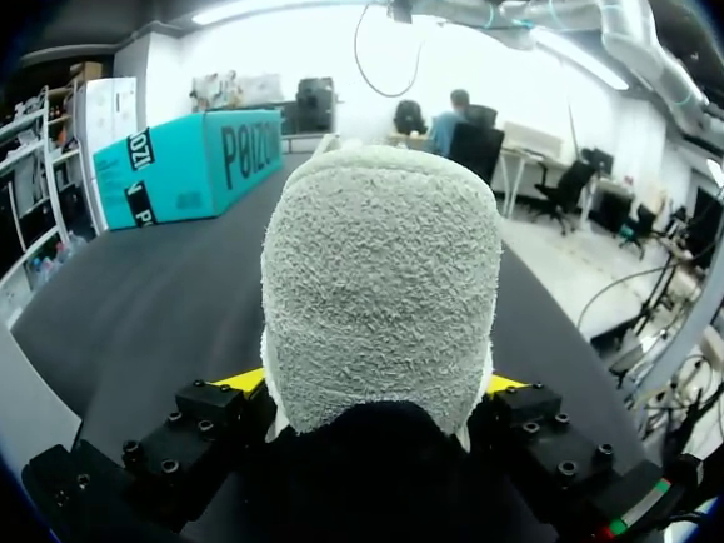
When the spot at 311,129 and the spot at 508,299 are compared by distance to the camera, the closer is the spot at 508,299.
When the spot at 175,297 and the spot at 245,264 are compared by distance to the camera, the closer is the spot at 175,297.
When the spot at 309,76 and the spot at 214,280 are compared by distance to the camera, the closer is the spot at 214,280.
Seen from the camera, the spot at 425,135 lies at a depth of ninety-seven inches.
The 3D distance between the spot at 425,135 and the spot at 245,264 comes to one hundred eight inches.
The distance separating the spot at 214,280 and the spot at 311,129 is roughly one hundred four inches.
